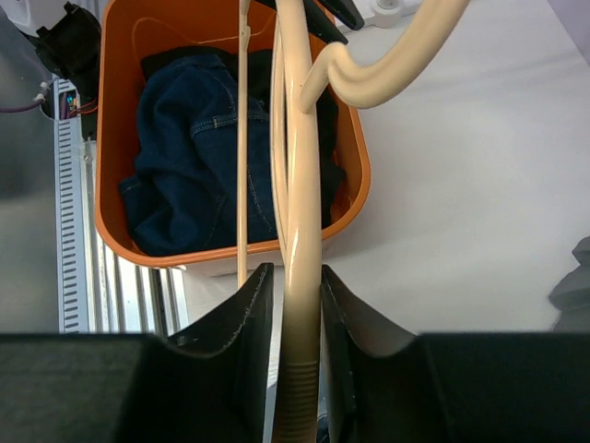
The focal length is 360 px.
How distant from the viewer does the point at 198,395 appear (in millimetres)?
52

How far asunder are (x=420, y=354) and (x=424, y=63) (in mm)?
56

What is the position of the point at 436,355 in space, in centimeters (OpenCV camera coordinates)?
(1.4, 1.3, 3.6)

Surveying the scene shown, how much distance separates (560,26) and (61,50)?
2.569ft

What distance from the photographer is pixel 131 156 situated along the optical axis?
1.388 feet

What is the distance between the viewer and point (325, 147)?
0.461 m

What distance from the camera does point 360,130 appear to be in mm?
369

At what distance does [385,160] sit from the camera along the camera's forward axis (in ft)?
1.778

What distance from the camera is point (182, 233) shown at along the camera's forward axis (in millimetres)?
364

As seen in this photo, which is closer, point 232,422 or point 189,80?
point 232,422

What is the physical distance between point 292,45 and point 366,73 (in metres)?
0.059

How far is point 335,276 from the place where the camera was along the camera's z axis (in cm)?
12.6

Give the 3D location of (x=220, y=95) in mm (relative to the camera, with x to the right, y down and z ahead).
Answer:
(-81, -135, 374)

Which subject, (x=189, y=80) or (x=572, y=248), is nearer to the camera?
(x=189, y=80)

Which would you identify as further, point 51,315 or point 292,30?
point 51,315

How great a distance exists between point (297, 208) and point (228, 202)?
0.869ft

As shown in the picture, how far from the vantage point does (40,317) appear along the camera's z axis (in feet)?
1.606

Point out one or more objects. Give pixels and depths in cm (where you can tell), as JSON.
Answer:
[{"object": "orange bin", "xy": [118, 121], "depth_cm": 41.3}, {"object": "hanger", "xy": [295, 185]}]
